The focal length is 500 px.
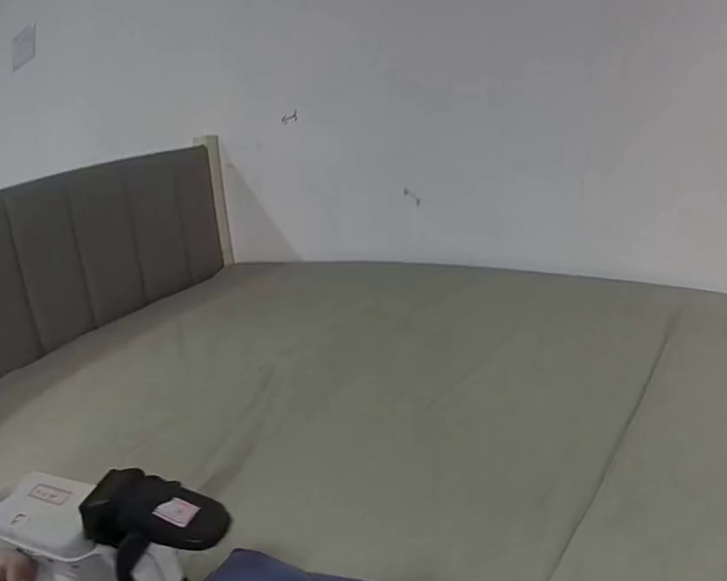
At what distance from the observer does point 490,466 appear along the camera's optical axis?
441 mm

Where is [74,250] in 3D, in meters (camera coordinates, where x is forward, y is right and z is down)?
(1.008, -0.641, -0.113)

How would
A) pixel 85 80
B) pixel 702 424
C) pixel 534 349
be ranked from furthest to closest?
pixel 85 80 > pixel 534 349 > pixel 702 424

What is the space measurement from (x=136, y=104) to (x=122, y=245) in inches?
26.87

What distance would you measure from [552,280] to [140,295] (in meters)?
0.967

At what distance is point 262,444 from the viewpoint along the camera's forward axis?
1.715 feet

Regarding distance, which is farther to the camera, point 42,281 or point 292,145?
point 292,145

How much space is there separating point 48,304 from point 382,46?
936mm

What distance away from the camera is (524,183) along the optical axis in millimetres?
1076

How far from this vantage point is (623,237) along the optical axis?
1002mm

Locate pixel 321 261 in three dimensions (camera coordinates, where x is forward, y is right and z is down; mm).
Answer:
(1379, -116, -81)

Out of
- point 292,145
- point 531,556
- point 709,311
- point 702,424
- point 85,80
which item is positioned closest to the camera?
point 531,556

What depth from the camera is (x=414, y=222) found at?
1225mm

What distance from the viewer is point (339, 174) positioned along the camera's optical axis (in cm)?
128.0

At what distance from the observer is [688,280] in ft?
3.120

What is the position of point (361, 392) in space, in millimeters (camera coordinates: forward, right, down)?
(613, -3, 127)

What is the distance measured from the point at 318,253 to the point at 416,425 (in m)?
0.908

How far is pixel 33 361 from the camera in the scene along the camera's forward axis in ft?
2.988

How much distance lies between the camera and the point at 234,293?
1130mm

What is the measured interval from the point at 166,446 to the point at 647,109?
1064mm

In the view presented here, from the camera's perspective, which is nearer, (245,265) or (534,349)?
(534,349)

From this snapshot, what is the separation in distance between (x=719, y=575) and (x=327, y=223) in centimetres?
120.0

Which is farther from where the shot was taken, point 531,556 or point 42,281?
point 42,281
